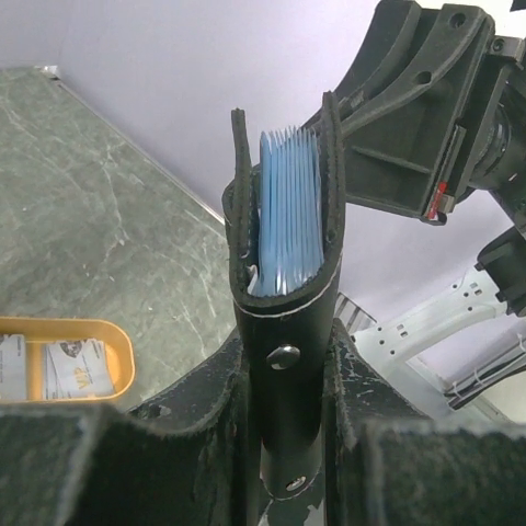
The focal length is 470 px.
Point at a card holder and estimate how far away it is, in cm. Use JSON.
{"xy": [283, 322], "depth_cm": 8.5}
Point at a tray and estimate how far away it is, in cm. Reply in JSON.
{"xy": [44, 329], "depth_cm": 53.2}
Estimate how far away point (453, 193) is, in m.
0.242
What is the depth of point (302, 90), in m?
0.774
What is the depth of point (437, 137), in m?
0.232
